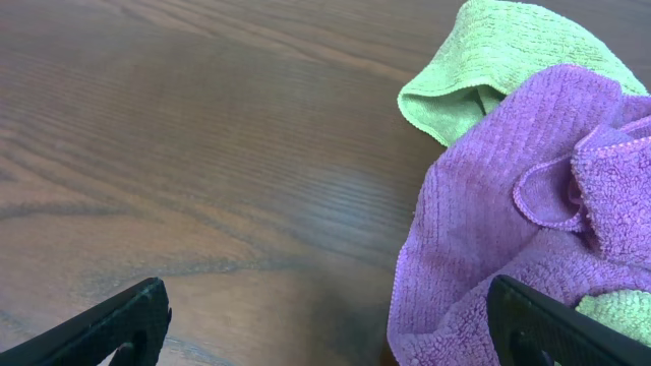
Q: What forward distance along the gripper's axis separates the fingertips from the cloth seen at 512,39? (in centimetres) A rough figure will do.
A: About 17 cm, forward only.
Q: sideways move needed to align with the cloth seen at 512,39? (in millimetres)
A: That's 125 mm right.
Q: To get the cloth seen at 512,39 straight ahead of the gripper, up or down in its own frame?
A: It's up in the gripper's frame.
